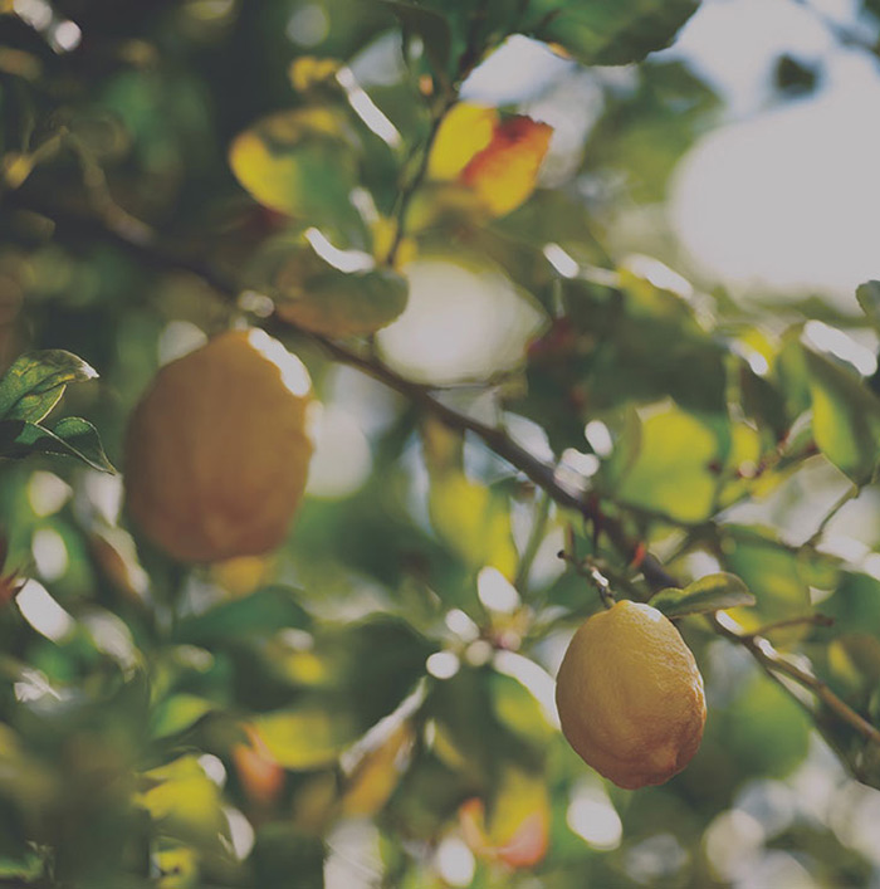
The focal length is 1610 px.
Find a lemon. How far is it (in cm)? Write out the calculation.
Pixel: (220, 450)
Edges: (182, 558), (260, 332)
Size in the image = √((260 - 182)² + (558 - 332)²) = 239 px
True size ≈ 8.8 cm
Depth = focal length · true size / size in the image = 1610 · 8.8 / 239 = 59.3 cm
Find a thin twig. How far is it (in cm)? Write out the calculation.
Pixel: (532, 543)
Edges: (519, 594), (546, 494)
Size in the image = √((546 - 519)² + (594 - 494)²) = 104 px
True size ≈ 4.0 cm
Depth = focal length · true size / size in the image = 1610 · 4.0 / 104 = 61.9 cm
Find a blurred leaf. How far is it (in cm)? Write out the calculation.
Pixel: (328, 291)
Edges: (252, 269), (402, 309)
Size in the image = √((402 - 252)² + (309 - 269)²) = 155 px
True size ≈ 5.1 cm
Depth = focal length · true size / size in the image = 1610 · 5.1 / 155 = 53.0 cm
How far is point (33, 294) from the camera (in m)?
0.733
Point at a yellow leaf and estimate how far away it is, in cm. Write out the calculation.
Pixel: (298, 164)
Edges: (234, 140), (353, 185)
Size in the image = √((353 - 234)² + (185 - 140)²) = 127 px
True size ≈ 4.7 cm
Depth = focal length · true size / size in the image = 1610 · 4.7 / 127 = 59.6 cm
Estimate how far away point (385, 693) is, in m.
0.599
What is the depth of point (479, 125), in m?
0.589
